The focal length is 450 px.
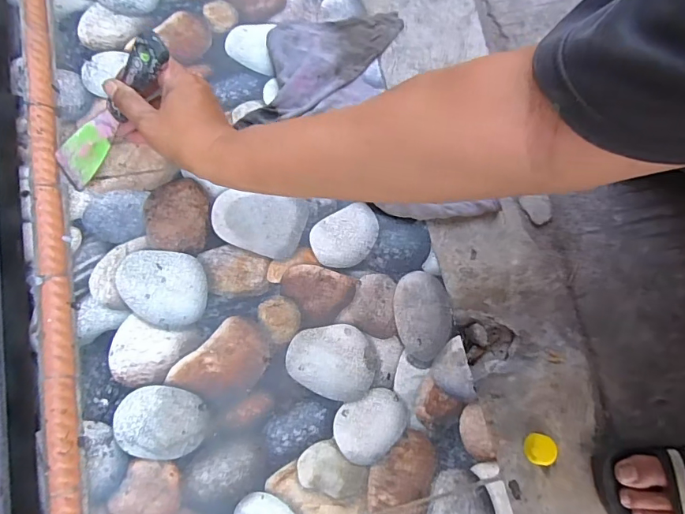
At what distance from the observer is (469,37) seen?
0.615 meters

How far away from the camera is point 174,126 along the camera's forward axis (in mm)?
366

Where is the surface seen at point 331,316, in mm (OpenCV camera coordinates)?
(-12, 64, 484)

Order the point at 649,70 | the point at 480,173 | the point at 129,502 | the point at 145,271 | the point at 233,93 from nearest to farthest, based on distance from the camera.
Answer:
the point at 649,70 → the point at 480,173 → the point at 129,502 → the point at 145,271 → the point at 233,93

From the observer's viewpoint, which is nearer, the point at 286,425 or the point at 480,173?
the point at 480,173

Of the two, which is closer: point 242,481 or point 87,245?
point 242,481

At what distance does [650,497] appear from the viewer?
45.0 centimetres

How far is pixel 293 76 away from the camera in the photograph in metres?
0.536

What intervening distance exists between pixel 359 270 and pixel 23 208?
1.157 ft

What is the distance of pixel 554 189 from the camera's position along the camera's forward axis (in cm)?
28.6

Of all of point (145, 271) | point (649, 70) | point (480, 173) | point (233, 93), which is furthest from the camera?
point (233, 93)

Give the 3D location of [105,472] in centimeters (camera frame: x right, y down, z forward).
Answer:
(-21.8, 19.8, 41.1)

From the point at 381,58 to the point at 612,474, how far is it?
1.817ft

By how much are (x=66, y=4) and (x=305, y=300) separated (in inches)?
18.78

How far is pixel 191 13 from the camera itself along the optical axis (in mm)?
574

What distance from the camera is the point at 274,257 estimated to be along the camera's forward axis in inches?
19.42

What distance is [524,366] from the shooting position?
519 mm

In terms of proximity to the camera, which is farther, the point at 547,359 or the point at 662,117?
the point at 547,359

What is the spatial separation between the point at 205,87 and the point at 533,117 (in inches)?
10.76

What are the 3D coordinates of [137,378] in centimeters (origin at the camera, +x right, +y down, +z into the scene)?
(-20.1, 11.9, 43.9)

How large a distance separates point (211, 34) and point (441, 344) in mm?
476

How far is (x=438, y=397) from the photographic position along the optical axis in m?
0.475

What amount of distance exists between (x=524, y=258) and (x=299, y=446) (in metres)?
0.335
